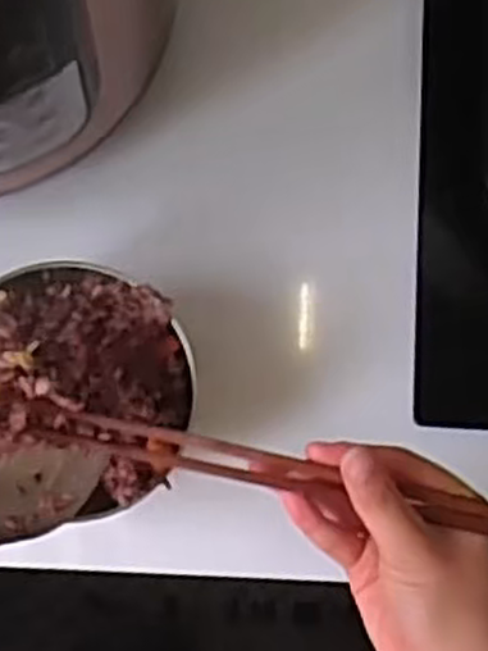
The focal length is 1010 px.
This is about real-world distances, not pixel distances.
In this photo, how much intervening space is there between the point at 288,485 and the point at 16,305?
171 mm

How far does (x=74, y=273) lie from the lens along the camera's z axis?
0.55 meters

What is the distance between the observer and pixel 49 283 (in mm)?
542

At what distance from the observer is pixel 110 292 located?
543mm

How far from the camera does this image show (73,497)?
0.46 m

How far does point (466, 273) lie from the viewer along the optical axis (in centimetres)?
76.7

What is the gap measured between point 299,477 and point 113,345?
0.396 feet

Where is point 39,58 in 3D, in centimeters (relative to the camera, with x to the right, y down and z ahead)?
(-8.3, -10.6, 43.2)

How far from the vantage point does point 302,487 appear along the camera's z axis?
18.47 inches

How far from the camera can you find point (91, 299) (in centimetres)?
53.7

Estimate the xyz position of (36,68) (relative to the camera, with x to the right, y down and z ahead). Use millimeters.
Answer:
(-85, -103, 437)

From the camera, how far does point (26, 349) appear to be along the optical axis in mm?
476

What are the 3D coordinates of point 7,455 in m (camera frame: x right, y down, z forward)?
(-0.108, 0.059, 0.459)

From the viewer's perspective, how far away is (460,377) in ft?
2.63
